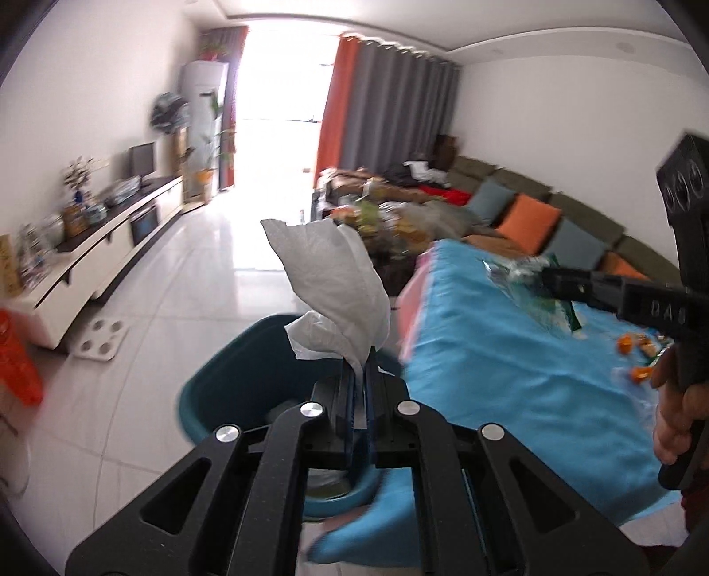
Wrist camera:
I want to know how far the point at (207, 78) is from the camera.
~2.05 m

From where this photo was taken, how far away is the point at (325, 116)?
~3.04 m

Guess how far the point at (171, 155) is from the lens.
~2.25 m

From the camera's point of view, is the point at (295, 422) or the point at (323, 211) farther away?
the point at (323, 211)

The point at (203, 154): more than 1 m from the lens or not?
yes

